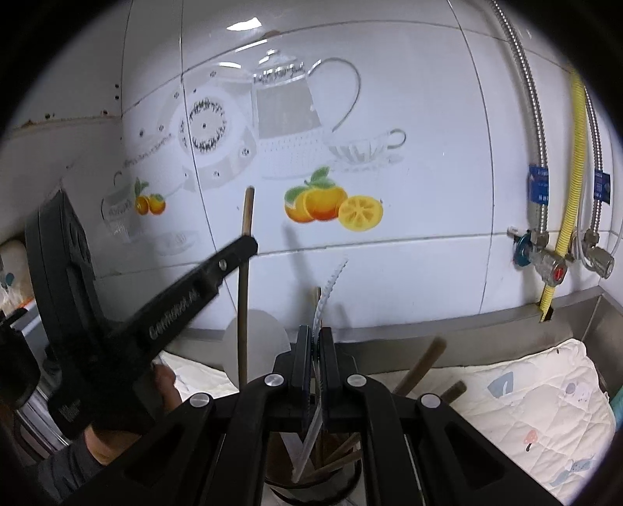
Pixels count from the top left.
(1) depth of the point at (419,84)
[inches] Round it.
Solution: 7 inches
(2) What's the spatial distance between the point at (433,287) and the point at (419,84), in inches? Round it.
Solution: 9 inches
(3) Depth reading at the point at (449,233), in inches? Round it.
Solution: 9 inches
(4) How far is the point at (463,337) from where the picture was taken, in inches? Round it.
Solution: 10 inches
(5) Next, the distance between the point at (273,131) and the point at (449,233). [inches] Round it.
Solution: 8 inches
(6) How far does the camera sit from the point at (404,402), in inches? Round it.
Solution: 3 inches
